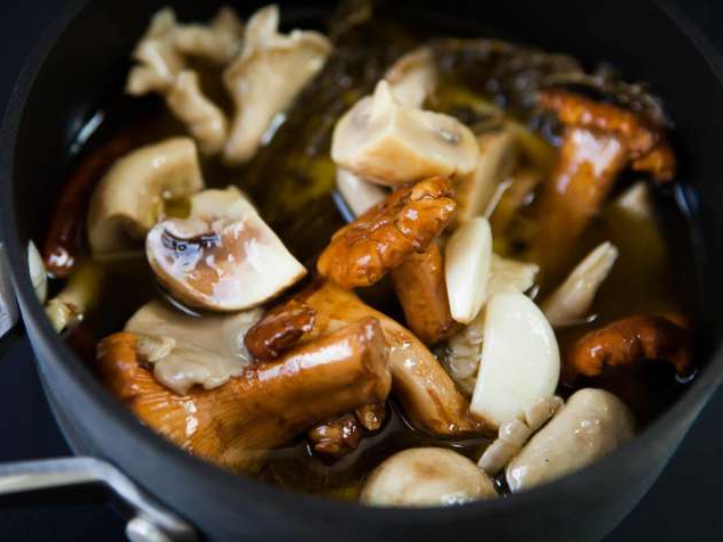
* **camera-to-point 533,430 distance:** 297mm.
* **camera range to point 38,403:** 333mm.
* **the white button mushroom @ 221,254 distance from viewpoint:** 314mm.
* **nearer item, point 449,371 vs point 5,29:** Point 449,371.
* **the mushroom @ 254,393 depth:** 287mm.
